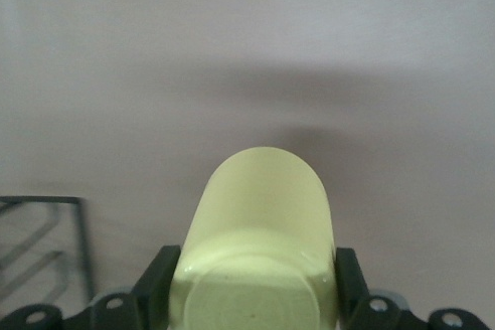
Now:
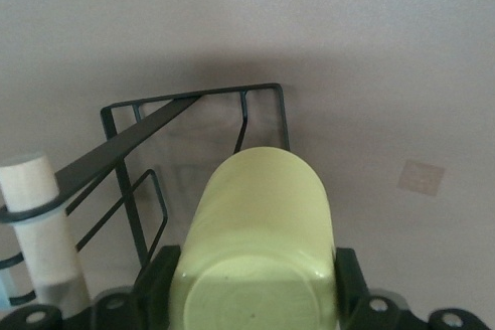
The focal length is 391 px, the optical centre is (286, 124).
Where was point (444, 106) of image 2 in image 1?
hidden
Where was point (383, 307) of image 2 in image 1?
on the gripper
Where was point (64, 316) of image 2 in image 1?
on the gripper
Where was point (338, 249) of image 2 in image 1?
on the gripper
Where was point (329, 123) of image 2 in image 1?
[116, 230]
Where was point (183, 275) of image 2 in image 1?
moved
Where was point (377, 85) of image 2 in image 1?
[148, 208]
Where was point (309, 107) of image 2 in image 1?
[103, 217]
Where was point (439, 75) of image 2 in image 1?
[189, 207]
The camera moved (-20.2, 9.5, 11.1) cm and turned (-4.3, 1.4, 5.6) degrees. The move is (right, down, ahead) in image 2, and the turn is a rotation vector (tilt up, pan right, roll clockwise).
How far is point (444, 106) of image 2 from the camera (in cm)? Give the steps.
Match in image 1: hidden, so can't triangulate
Estimated depth ~ 27.4 cm
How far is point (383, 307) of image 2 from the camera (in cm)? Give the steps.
Match in image 1: it moves with the camera, so can't triangulate
Estimated depth ~ 11.1 cm
